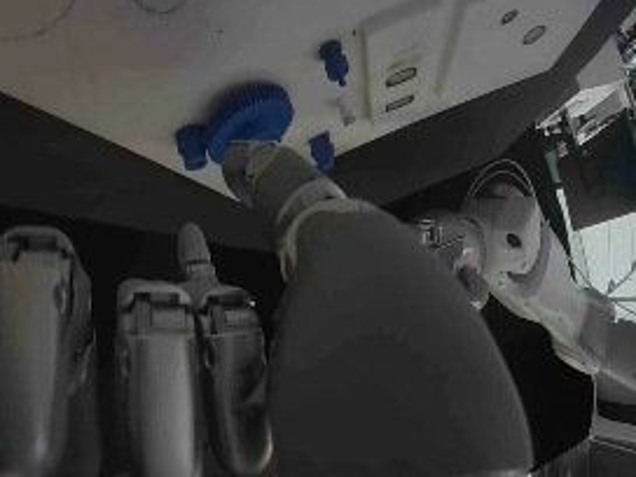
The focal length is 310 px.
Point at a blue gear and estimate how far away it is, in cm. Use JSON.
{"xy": [267, 113], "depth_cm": 19.0}
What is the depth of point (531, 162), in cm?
112.6
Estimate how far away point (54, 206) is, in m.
0.22
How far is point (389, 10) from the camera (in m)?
0.15
